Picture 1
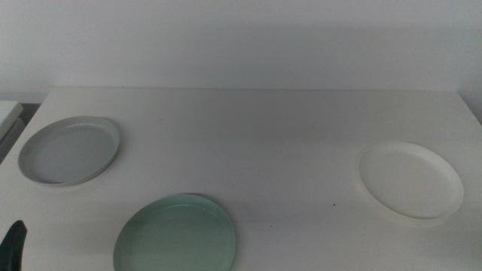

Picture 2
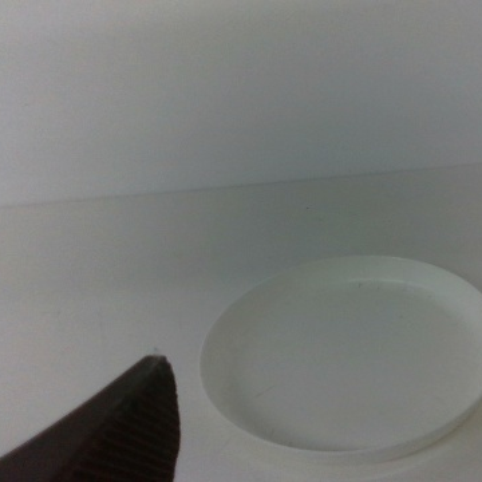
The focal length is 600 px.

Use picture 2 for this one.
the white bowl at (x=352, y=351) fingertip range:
0.266 meters
